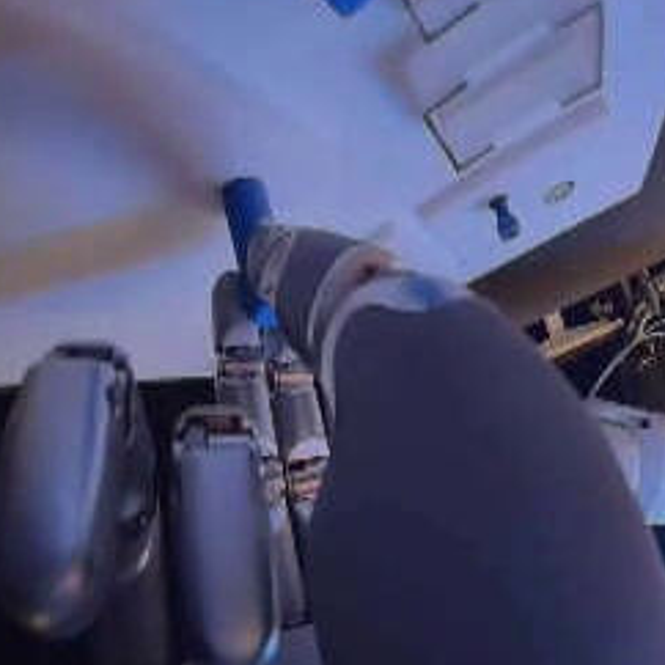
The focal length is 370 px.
depth of pixel (267, 72) (centimetres) = 10.7
nearer to lens (the small blue peg near (245, 218) / pixel (474, 226)) = small blue peg near (245, 218)
pixel (322, 188) distance from the small blue peg near (245, 218) (centimetres) = 5.0
